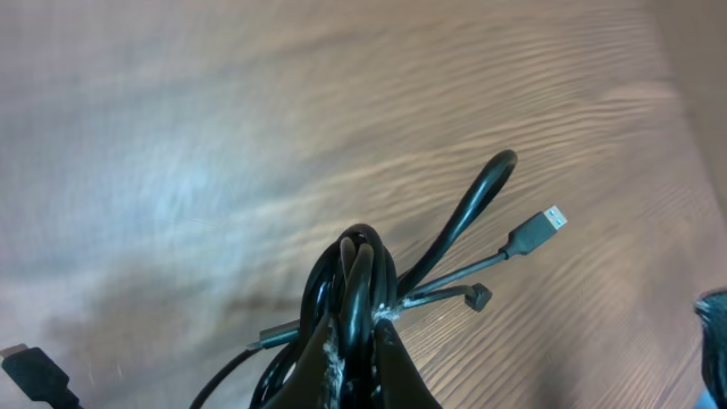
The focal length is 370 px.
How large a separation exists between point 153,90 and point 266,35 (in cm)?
9.4

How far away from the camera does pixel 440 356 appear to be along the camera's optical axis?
1.012ft

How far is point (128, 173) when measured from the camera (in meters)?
0.224

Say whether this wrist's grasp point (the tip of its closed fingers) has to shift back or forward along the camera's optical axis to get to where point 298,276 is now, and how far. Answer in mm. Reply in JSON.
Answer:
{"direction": "forward", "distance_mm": 168}

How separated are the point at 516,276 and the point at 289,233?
23.4 centimetres

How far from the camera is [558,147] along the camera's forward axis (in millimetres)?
434

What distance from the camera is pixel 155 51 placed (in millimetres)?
243

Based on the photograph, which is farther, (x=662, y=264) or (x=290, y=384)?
(x=662, y=264)

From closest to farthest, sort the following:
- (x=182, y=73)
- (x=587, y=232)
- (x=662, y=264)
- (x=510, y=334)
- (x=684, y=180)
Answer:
(x=182, y=73) → (x=510, y=334) → (x=587, y=232) → (x=662, y=264) → (x=684, y=180)

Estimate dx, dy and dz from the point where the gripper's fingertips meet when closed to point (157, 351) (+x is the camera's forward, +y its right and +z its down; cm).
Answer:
(12.1, -12.1, 5.3)

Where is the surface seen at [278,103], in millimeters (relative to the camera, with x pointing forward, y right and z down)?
(277, -65, -76)

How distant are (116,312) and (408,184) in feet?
0.743

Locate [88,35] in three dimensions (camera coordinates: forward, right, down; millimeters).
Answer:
(226, -171, -105)

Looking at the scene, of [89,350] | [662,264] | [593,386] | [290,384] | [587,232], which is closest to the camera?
[290,384]

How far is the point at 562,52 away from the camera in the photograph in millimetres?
473

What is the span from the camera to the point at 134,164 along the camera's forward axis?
0.742 feet

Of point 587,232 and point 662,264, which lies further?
point 662,264

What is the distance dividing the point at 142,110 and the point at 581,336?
1.502ft

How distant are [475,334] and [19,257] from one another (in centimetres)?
32.5

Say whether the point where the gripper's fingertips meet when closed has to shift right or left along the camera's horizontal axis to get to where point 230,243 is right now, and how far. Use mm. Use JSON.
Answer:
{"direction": "left", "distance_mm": 89}

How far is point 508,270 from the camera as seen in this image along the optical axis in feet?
1.187

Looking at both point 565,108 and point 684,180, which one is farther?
point 684,180

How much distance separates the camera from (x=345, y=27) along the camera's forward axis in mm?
319

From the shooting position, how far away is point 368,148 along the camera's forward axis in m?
0.308

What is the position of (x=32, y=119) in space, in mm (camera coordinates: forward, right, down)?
(206, -188, -48)

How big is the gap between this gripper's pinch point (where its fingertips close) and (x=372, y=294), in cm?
1.1

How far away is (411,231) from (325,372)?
0.255 m
